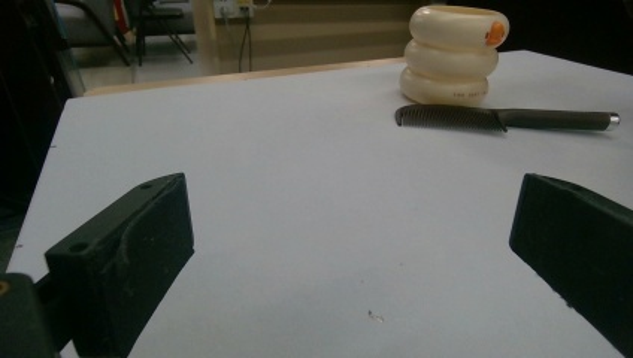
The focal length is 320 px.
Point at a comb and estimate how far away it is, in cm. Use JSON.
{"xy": [433, 115], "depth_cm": 34.1}
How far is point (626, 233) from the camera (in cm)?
6.3
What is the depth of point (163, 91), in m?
0.392
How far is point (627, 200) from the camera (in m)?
0.238
